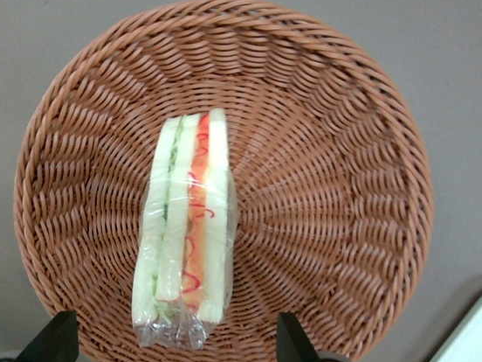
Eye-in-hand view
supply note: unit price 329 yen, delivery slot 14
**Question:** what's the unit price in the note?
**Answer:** 329 yen

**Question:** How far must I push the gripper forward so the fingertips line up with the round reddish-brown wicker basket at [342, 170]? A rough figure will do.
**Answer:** Roughly 12 cm ahead of the tips.

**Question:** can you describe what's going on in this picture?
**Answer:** a round brown wicker basket sits on a plain grey surface, seen from above. inside it, left of center, is a sandwich in clear plastic wrap with white, green and orange-red layers. dark gripper tips poke in at the bottom, and a bit of something white shows at the lower right edge.

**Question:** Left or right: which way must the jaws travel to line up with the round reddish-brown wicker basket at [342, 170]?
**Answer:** The answer is right.

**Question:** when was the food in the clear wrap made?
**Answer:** can't tell from the photo

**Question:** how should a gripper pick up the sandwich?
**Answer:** gently, without squeezing it flat

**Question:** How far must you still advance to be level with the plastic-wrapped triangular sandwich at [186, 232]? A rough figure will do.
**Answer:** Around 3 cm to go.

